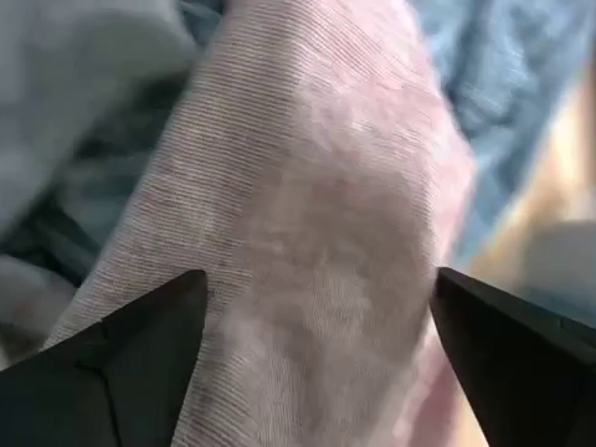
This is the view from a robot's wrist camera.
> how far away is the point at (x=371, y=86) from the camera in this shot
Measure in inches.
4.3 inches, roughly.
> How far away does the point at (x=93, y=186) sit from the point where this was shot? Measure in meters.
The depth is 0.136 meters.
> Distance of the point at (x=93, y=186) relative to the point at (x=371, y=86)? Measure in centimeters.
That's roughly 9.6 centimeters.
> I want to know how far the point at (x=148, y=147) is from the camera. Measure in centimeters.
It's about 14.1 centimeters away.
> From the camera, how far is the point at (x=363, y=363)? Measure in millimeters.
Roughly 115 millimeters.
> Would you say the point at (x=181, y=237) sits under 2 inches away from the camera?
nope
